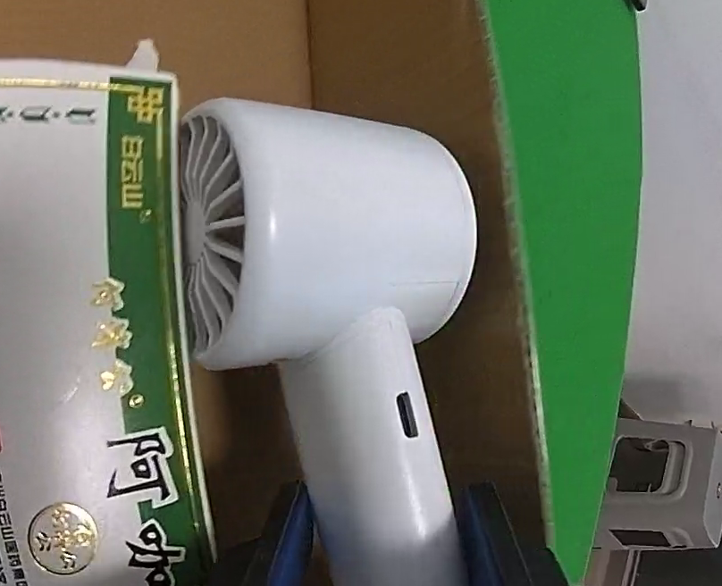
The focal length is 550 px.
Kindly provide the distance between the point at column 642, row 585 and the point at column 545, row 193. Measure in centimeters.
about 195.8 centimeters
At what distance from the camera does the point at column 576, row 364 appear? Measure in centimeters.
about 29.0 centimeters
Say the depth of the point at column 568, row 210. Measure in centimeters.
about 30.9 centimeters
